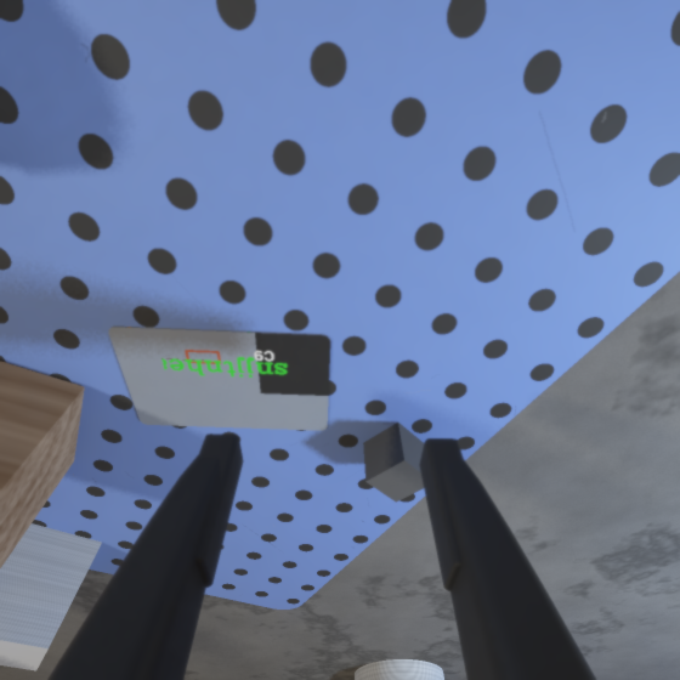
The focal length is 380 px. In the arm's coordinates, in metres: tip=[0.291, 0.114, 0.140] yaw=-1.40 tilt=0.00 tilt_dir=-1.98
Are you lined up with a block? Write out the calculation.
Block: pixel (39, 591)
Where the gripper would land: (334, 351)
Offset right in the picture ≈ -0.157 m
Offset up in the picture ≈ -0.143 m
Picture right, in the arm's axes = (cos(yaw), sin(yaw)) = (cos(-1.40), sin(-1.40)) = (0.170, -0.985)
Picture up, in the arm's axes = (-sin(yaw), cos(yaw)) = (0.985, 0.170)
Move = offset right * picture right + offset up * picture up = -0.157 * (0.170, -0.985) + (-0.143) * (0.985, 0.170) = (-0.168, 0.130) m
New position = tip + move = (0.291, 0.114) + (-0.168, 0.130) = (0.123, 0.244) m
Distance to move = sqrt((-0.168)^2 + 0.130^2) = 0.212 m
Lined up (within 0.02 m)? 0.212 >= 0.02, so no
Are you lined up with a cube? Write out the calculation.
Cube: pixel (394, 463)
Where the gripper would land: (334, 351)
Offset right in the picture ≈ 0.027 m
Offset up in the picture ≈ -0.044 m
Picture right, in the arm's axes = (cos(yaw), sin(yaw)) = (cos(-1.40), sin(-1.40)) = (0.170, -0.985)
Picture up, in the arm's axes = (-sin(yaw), cos(yaw)) = (0.985, 0.170)
Move = offset right * picture right + offset up * picture up = 0.027 * (0.170, -0.985) + (-0.044) * (0.985, 0.170) = (-0.039, -0.034) m
New position = tip + move = (0.291, 0.114) + (-0.039, -0.034) = (0.252, 0.080) m
Distance to move = sqrt((-0.039)^2 + (-0.034)^2) = 0.052 m
Lined up (within 0.02 m)? 0.052 >= 0.02, so no
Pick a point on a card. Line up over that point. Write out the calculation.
Card: pixel (226, 377)
Where the gripper would land: (334, 351)
Offset right in the picture ≈ -0.045 m
Offset up in the picture ≈ -0.015 m
Picture right, in the arm's axes = (cos(yaw), sin(yaw)) = (cos(-1.40), sin(-1.40)) = (0.170, -0.985)
Picture up, in the arm's axes = (-sin(yaw), cos(yaw)) = (0.985, 0.170)
Move = offset right * picture right + offset up * picture up = -0.045 * (0.170, -0.985) + (-0.015) * (0.985, 0.170) = (-0.022, 0.042) m
New position = tip + move = (0.291, 0.114) + (-0.022, 0.042) = (0.269, 0.156) m
Distance to move = sqrt((-0.022)^2 + 0.042^2) = 0.047 m
Already lined up (within 0.02 m)? 0.047 >= 0.02, so no
